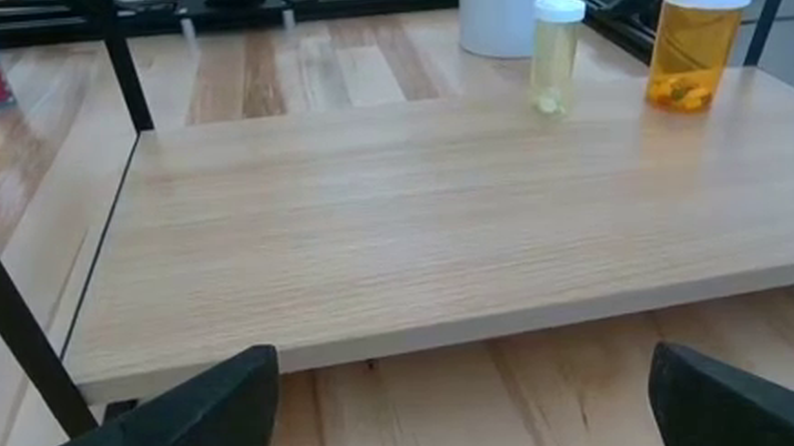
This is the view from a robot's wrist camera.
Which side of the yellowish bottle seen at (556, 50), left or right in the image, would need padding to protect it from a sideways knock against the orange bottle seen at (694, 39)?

Right

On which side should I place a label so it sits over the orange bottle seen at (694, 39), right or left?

Right

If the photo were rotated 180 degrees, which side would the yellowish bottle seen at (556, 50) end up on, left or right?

Left

